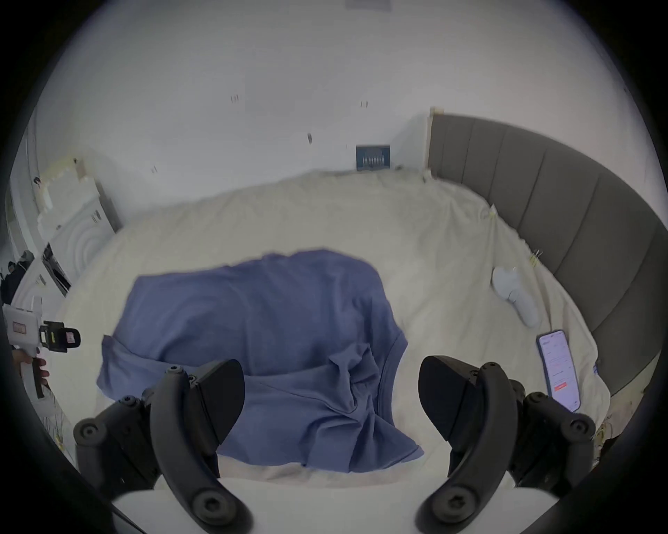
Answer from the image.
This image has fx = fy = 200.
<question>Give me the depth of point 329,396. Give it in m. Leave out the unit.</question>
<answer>0.205</answer>
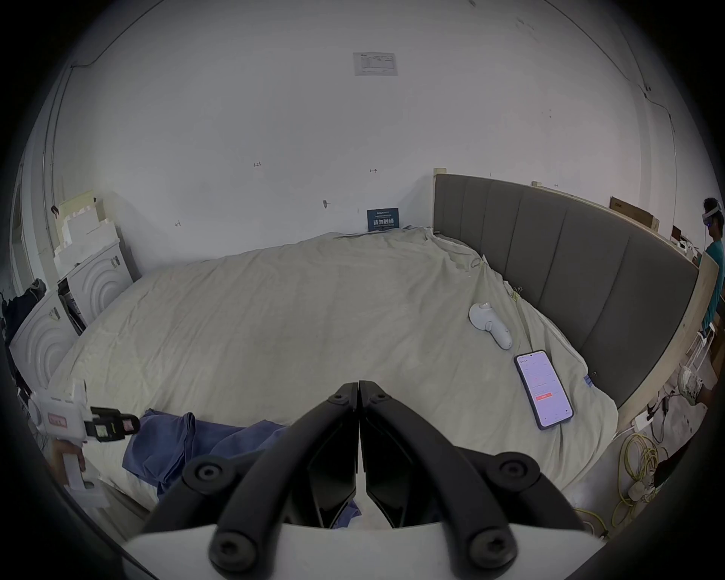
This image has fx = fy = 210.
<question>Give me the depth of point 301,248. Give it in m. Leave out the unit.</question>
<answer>0.989</answer>
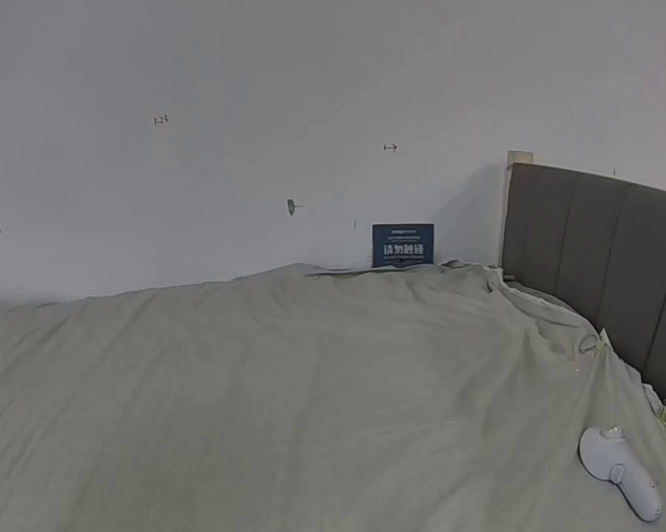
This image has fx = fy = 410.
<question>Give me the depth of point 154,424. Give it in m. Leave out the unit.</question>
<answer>0.482</answer>
